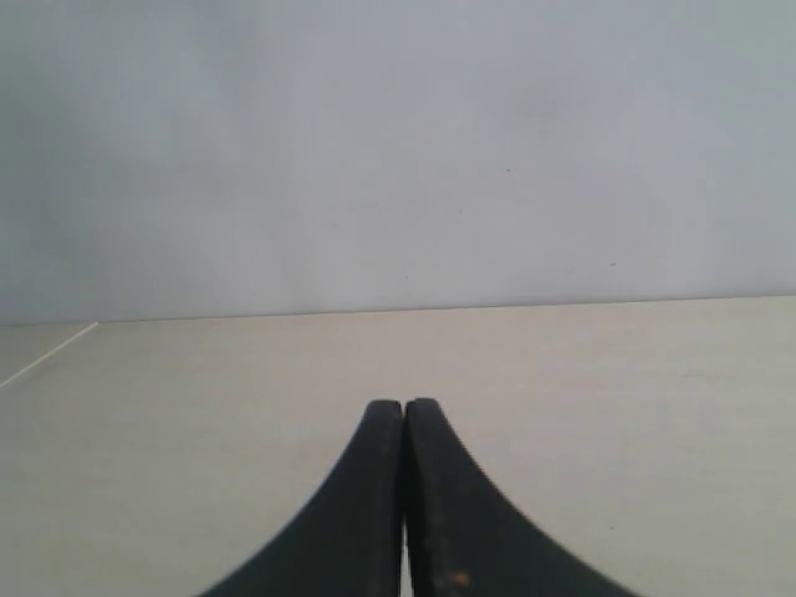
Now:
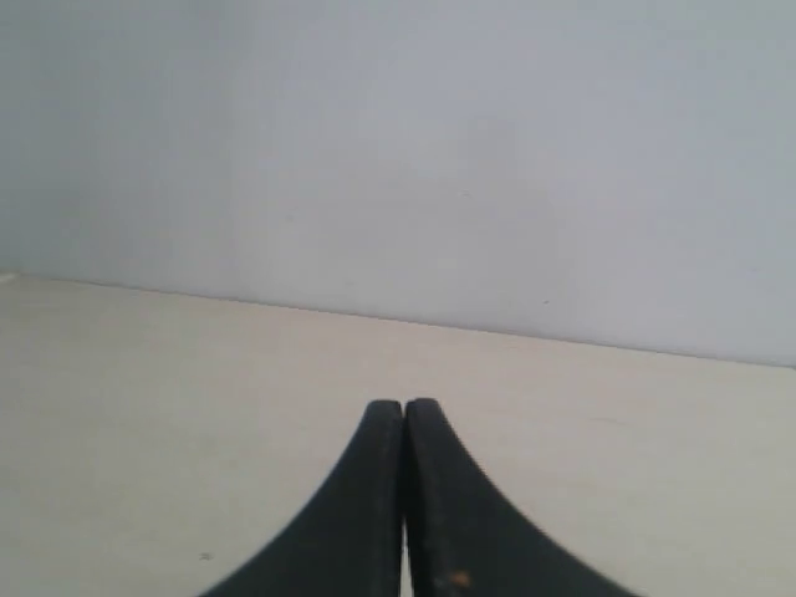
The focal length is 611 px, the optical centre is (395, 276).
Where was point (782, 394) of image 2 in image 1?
out of view
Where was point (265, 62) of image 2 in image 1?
[301, 72]
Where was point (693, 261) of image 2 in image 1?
[779, 192]
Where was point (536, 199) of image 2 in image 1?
[596, 156]
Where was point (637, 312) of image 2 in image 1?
[725, 256]
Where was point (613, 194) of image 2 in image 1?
[679, 136]
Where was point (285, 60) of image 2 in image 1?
[319, 65]
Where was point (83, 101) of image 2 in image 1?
[141, 142]
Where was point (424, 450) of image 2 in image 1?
on the gripper
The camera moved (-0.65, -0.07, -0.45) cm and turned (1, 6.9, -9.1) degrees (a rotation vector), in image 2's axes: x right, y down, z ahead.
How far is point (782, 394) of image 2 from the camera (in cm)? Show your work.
Same point in image 1: out of view, so can't triangulate
Estimated depth: about 57.9 cm
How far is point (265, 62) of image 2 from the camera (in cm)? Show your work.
Same point in image 1: (301, 72)
Lens distortion: small
Corrected for the turn = (301, 72) rotated by (-1, -6.9, 9.1) degrees = (259, 61)
Disparity in x = 259 - 265 = -6 px, too small to triangulate
Estimated depth: about 65.0 cm
